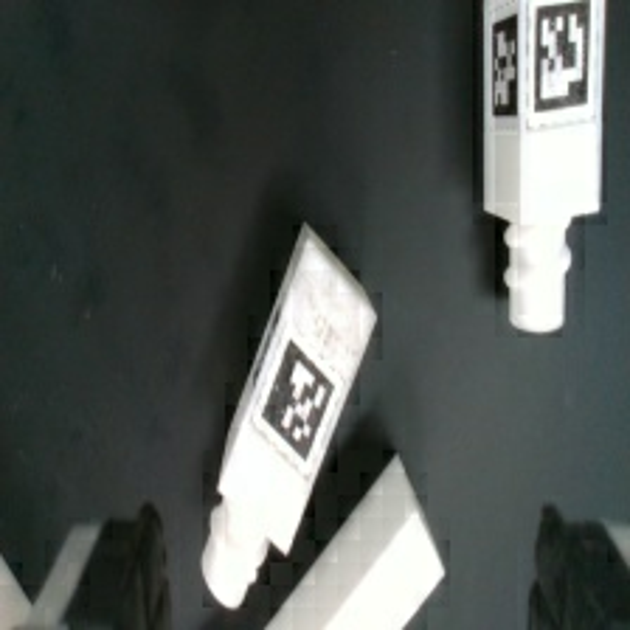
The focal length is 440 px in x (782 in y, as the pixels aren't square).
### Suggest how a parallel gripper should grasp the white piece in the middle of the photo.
Grip it across its long, narrow sides

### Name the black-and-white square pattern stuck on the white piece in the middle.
A fiducial marker

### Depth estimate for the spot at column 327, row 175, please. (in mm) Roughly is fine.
180 mm.

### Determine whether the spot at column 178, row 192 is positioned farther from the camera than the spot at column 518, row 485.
No

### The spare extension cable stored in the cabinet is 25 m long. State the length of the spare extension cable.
25 m

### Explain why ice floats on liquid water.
Ice is less dense than liquid water because its molecules spread into an open crystal structure when it freezes.

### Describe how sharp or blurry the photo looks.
Slightly blurry and low resolution

